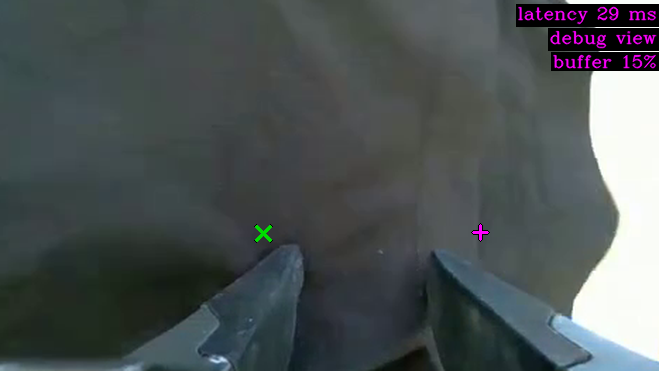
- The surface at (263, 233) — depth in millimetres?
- Roughly 107mm
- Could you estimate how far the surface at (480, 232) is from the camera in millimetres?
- Roughly 139mm
